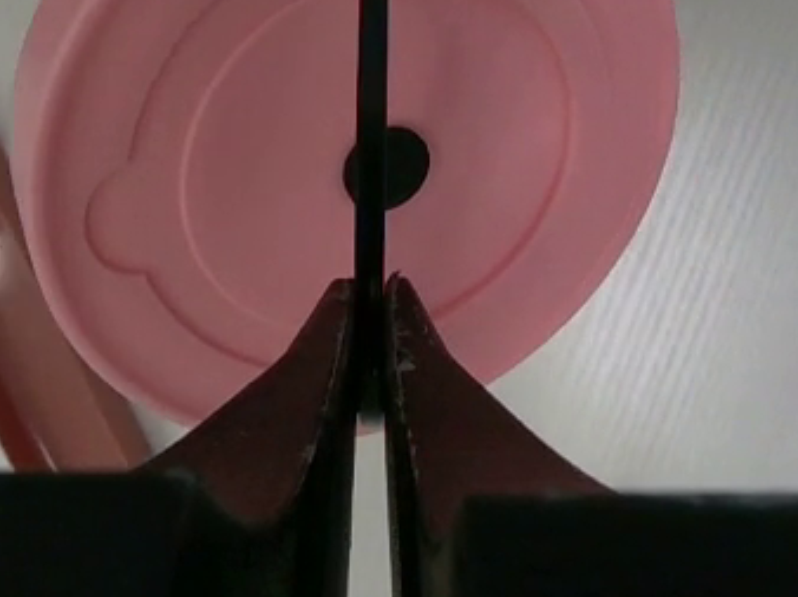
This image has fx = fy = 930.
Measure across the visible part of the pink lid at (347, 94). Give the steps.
Real span ≈ 11.6 cm
Edges: (14, 140), (676, 50)
Span in the image = √((676 − 14)² + (140 − 50)²) = 668 px
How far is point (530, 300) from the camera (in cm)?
19.0
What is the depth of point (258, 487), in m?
0.070
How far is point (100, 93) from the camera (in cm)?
13.6
